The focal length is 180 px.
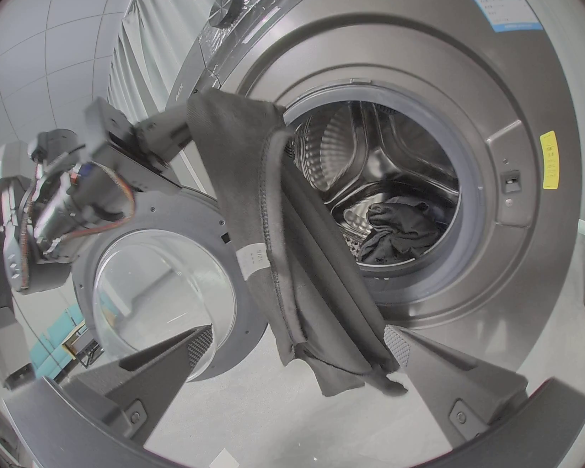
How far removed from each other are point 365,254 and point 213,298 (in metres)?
0.345

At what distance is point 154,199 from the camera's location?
0.286m

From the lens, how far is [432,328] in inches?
9.79

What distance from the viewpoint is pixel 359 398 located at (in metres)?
0.373

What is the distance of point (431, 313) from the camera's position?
0.792 feet

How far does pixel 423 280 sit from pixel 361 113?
0.404m

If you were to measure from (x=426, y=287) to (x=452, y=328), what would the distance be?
10.2cm

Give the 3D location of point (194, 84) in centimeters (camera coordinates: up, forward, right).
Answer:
(25.9, 24.2, -17.1)

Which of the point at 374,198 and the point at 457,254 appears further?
the point at 374,198

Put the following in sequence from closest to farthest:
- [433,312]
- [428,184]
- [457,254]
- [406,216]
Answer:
[457,254], [433,312], [406,216], [428,184]

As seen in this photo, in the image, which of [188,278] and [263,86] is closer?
[263,86]

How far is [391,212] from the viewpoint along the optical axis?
1.083 feet

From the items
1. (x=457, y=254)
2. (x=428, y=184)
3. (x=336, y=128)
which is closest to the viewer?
(x=457, y=254)

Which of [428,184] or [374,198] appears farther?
[374,198]

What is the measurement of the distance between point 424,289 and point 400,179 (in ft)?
0.994

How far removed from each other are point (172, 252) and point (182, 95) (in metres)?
0.308

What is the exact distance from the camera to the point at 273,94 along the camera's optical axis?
0.205 meters

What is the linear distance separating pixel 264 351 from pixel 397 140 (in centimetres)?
87.8

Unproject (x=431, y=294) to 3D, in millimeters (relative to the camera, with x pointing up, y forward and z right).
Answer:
(-92, 229, 209)

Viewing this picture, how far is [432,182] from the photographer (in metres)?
0.379

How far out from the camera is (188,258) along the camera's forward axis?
12.50 inches

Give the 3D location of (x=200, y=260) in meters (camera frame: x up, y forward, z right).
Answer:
(-0.050, 0.325, -0.173)

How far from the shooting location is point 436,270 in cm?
21.0
